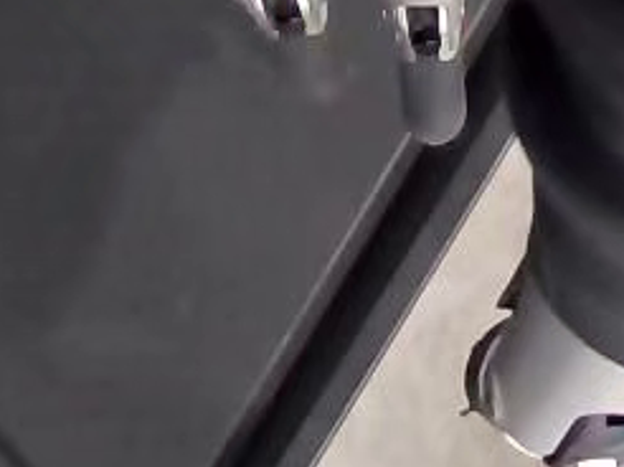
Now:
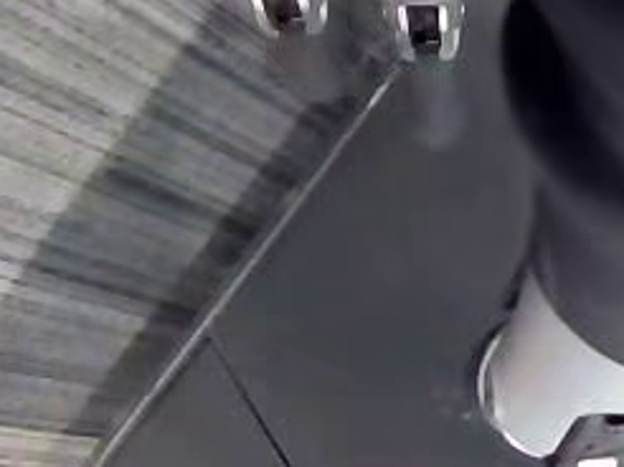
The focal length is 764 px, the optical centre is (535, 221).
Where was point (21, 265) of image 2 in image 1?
out of view
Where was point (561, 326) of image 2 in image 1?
on the gripper
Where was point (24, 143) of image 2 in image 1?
out of view
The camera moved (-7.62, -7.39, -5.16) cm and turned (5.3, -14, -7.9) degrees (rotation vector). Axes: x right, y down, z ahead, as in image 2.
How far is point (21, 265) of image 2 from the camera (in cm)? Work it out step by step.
Same point in image 1: out of view, so can't triangulate
Depth ≈ 70.3 cm
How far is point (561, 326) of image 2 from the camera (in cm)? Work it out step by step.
Same point in image 1: it moves with the camera, so can't triangulate
Depth ≈ 9.5 cm
